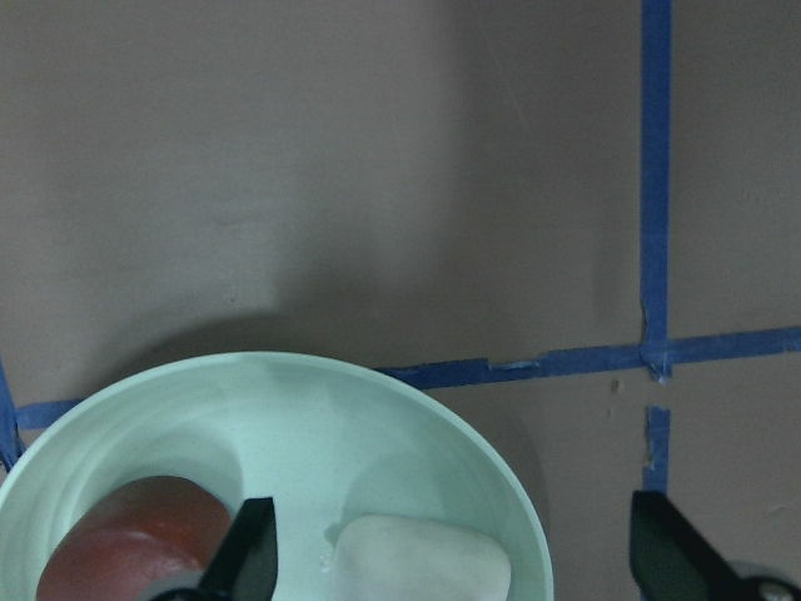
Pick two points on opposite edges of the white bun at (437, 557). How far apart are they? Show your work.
True size ≈ 6.3 cm
Opposite edges: (333, 557), (508, 557)
Apparent size = 508 - 333 = 175 px
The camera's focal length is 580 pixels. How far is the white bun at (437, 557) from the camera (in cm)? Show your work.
Distance = focal length · true size / apparent size = 580 · 6.3 / 175 = 20.9 cm
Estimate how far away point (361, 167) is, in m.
0.19
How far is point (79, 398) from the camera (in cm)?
20.9
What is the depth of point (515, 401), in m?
0.22
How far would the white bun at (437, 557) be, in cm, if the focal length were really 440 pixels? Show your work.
Distance = focal length · true size / apparent size = 440 · 6.3 / 175 = 15.8 cm
